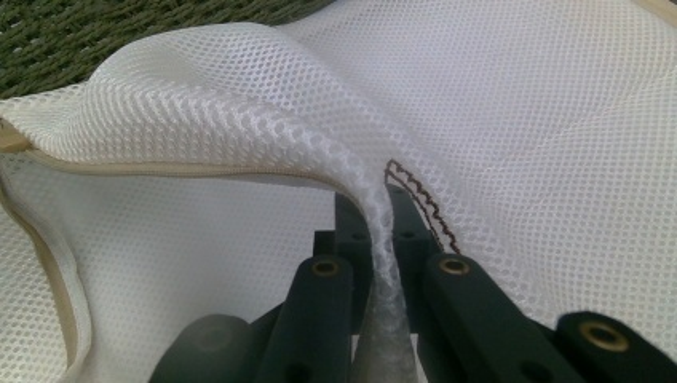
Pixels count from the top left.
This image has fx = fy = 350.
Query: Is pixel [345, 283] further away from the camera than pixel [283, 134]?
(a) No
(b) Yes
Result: (a) No
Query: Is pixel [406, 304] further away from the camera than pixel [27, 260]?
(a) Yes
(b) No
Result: (b) No
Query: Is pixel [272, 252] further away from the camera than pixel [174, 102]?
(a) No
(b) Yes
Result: (b) Yes
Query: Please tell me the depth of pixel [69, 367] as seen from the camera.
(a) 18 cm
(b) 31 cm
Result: (a) 18 cm
